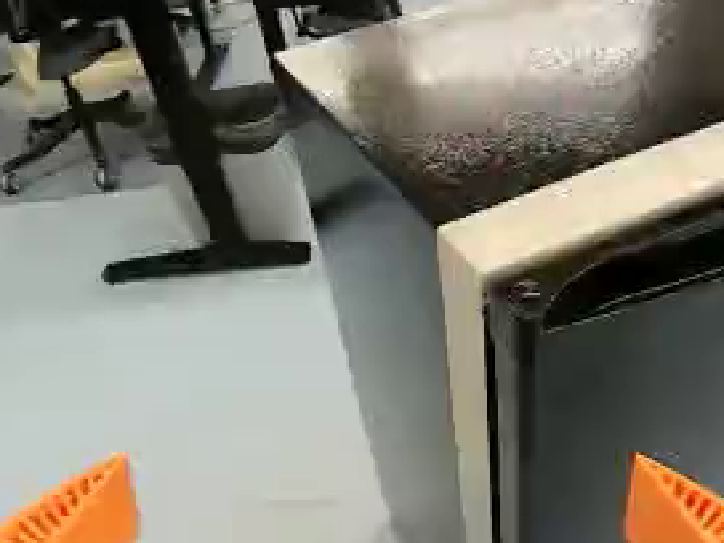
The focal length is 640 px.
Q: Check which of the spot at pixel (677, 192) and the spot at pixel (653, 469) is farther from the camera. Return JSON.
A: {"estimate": "spot at pixel (677, 192)"}
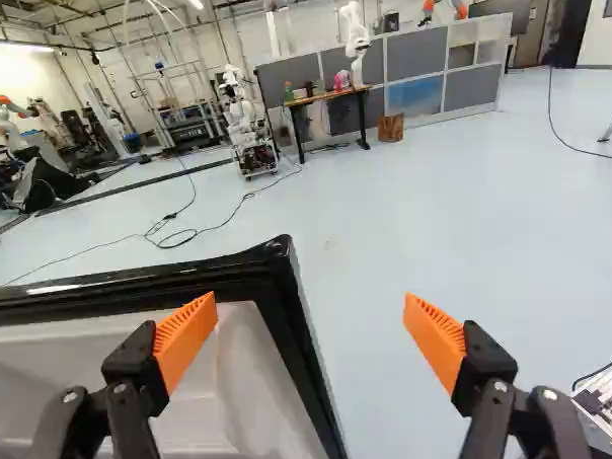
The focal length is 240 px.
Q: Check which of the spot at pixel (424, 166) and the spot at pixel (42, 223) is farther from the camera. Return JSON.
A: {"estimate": "spot at pixel (42, 223)"}
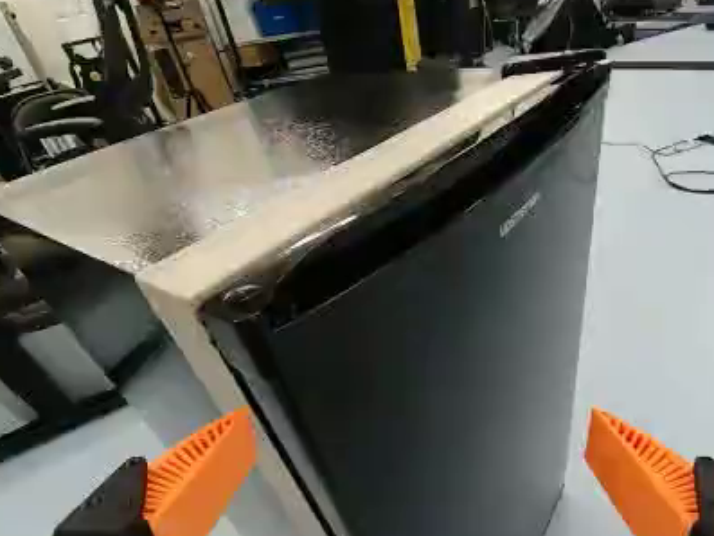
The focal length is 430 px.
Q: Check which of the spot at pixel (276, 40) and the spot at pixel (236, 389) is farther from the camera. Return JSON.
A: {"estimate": "spot at pixel (276, 40)"}
